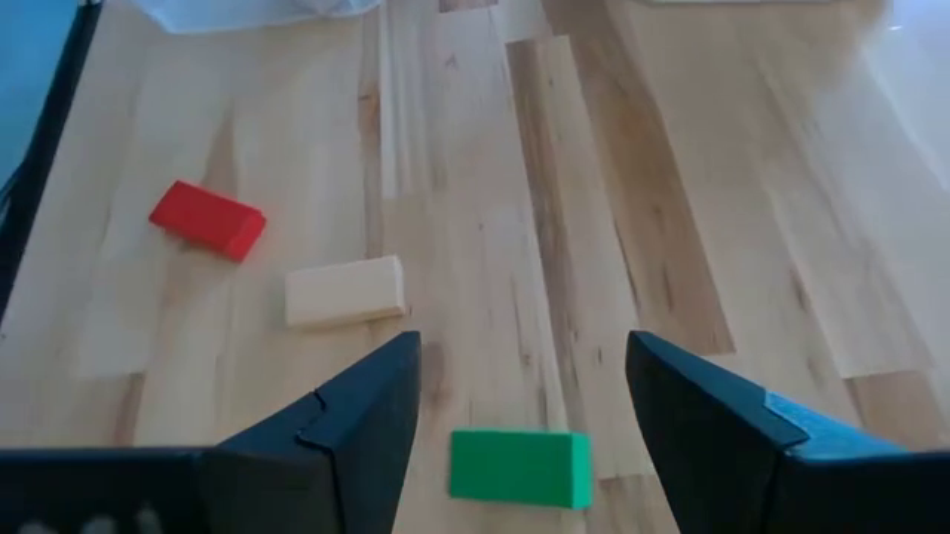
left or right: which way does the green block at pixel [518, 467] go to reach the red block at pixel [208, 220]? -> left
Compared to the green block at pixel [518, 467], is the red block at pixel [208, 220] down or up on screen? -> up
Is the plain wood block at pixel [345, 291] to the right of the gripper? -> no
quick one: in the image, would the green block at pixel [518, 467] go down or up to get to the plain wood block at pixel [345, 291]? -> up
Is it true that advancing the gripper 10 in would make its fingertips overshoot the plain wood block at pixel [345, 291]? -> yes
